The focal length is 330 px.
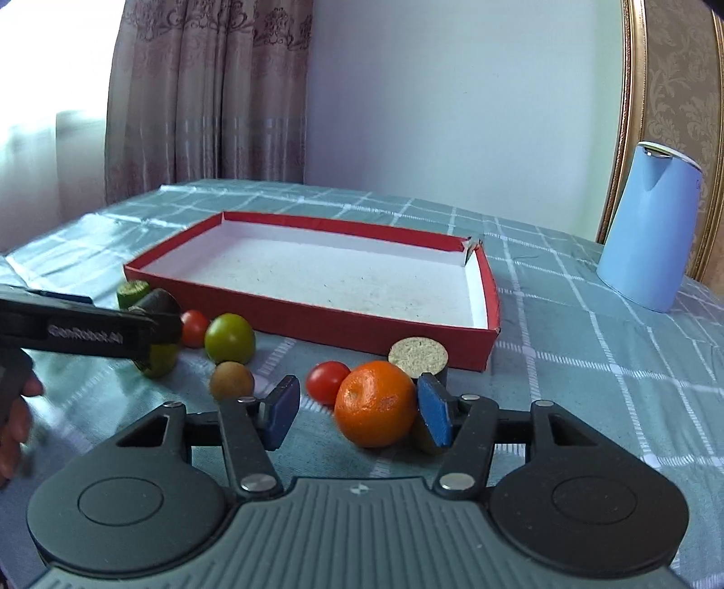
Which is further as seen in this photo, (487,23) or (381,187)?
(381,187)

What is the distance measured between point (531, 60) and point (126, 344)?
1245 mm

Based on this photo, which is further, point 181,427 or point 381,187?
point 381,187

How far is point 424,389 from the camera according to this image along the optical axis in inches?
4.85

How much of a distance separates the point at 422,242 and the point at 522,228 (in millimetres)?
348

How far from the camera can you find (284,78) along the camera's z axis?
3.848ft

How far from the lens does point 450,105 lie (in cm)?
101.4

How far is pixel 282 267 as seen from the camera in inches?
13.71

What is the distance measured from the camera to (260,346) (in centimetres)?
23.5

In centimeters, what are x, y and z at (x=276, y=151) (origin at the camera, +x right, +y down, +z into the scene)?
(-34.8, -63.9, 131.7)

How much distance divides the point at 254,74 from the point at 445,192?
886 millimetres

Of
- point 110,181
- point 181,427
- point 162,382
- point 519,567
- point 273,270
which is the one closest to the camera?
point 519,567

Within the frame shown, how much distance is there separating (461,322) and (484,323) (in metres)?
0.03

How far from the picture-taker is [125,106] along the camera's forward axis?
0.70 metres

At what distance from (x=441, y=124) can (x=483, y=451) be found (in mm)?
1223

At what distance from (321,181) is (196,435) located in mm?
1456

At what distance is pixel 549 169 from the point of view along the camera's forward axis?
3.023 ft

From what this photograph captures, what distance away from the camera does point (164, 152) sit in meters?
0.89

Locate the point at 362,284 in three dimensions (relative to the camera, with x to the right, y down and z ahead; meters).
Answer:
(0.004, -0.017, 0.328)

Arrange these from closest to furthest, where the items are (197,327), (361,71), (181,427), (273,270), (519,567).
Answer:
(519,567) → (181,427) → (197,327) → (273,270) → (361,71)

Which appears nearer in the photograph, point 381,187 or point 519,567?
point 519,567

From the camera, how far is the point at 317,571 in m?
0.04

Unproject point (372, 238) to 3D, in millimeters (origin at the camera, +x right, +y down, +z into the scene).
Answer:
(16, -74, 394)
